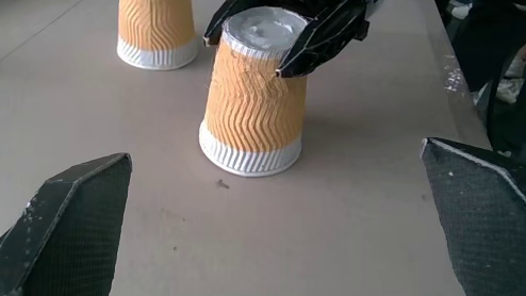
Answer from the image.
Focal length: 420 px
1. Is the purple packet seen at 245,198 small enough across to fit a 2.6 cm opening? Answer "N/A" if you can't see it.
N/A
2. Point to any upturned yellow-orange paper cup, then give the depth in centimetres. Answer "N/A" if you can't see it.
253,105, 24.6 cm
